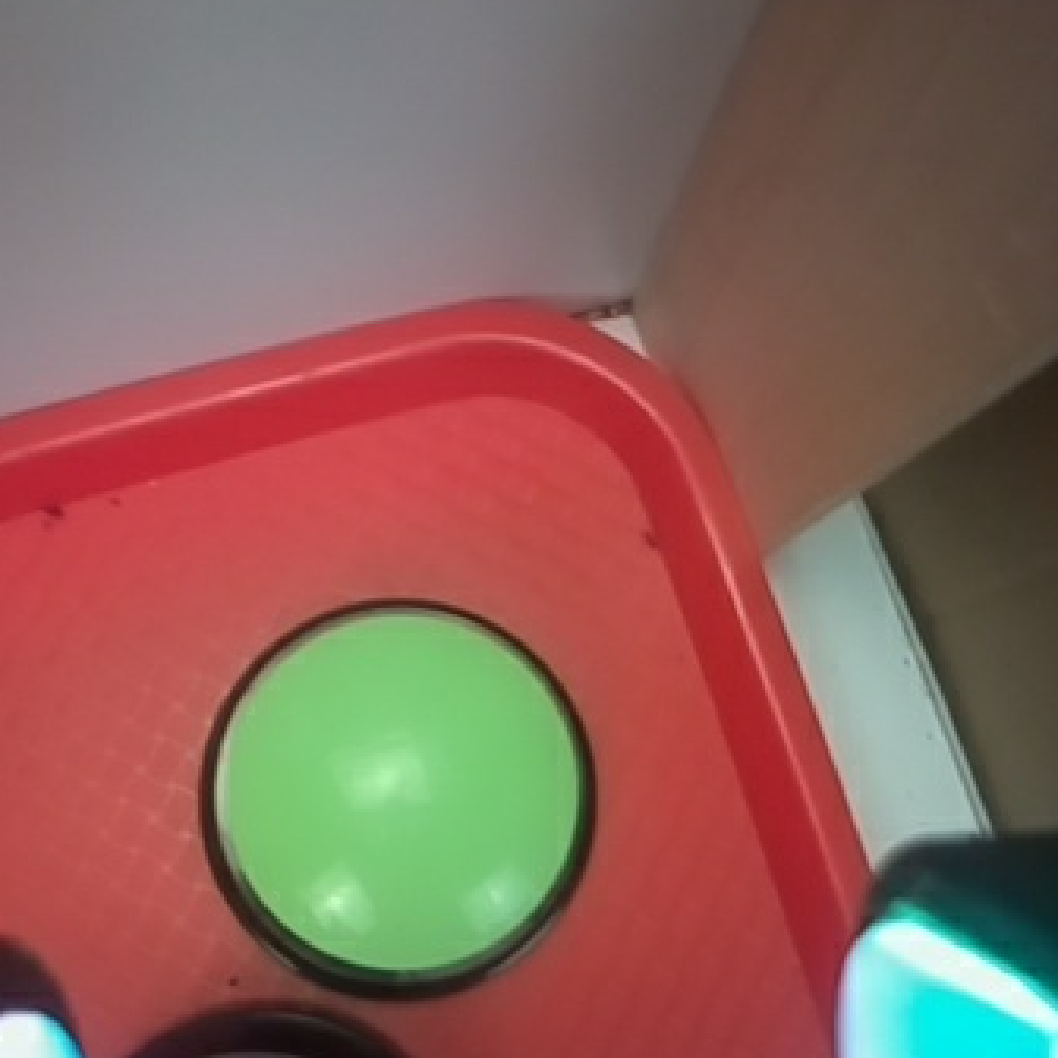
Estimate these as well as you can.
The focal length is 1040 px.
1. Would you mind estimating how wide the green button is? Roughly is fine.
About 8 cm.
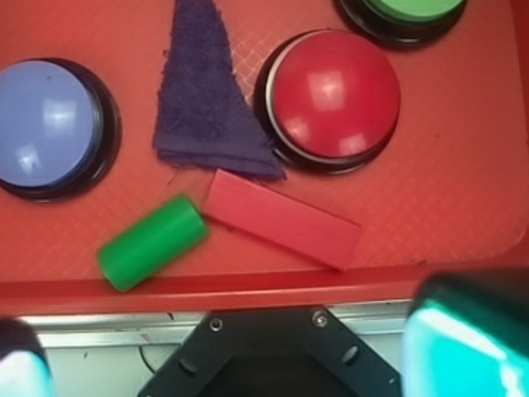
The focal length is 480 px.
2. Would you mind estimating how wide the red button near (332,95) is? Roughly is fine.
About 8 cm.
